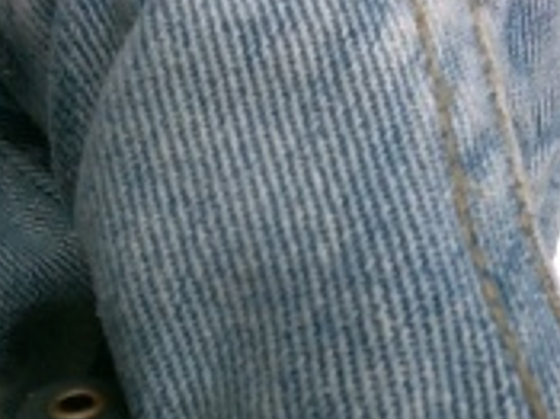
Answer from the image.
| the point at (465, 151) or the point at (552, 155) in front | the point at (465, 151) |
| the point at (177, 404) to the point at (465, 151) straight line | 3.8 cm |
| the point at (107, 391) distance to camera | 7.8 cm |
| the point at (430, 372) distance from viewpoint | 6.3 cm |
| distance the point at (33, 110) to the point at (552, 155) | 6.7 cm |
